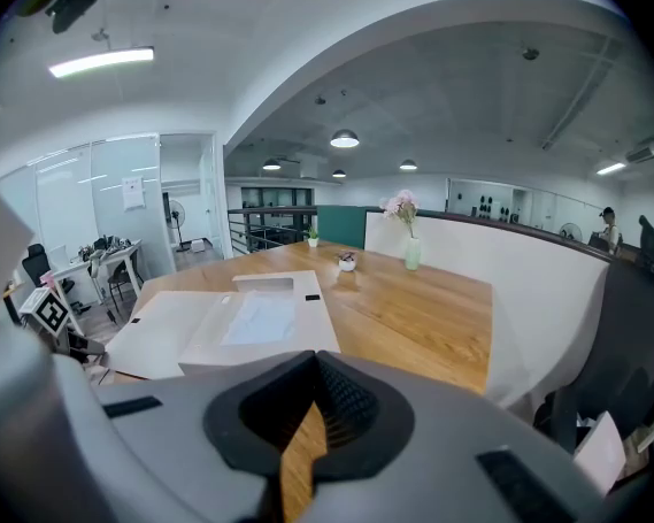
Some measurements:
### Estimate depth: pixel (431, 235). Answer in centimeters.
About 65.2 cm from the camera.

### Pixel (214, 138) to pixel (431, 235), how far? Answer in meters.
Roughly 3.408 m in a straight line.

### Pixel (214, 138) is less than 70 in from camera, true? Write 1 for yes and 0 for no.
0

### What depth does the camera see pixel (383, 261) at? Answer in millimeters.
745 mm.

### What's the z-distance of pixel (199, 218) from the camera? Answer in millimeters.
Depth: 4485 mm.

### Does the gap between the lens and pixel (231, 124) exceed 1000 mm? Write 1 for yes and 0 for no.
1

